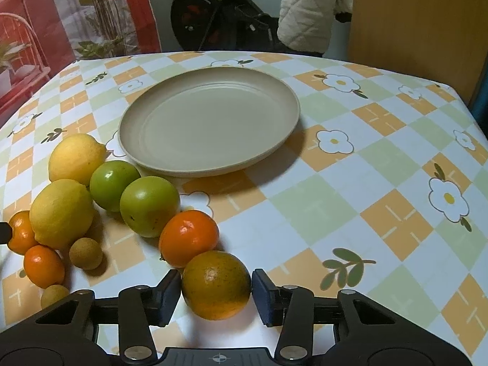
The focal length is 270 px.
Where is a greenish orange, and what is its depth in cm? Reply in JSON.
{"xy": [216, 285], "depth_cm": 12.9}
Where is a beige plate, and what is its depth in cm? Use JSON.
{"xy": [274, 83], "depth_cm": 28.3}
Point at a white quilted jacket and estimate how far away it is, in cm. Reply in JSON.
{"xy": [313, 5], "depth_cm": 51.3}
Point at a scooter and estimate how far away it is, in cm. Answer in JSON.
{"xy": [214, 12], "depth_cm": 93.5}
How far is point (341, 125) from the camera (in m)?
0.26
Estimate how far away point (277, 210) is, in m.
0.21
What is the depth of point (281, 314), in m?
0.10
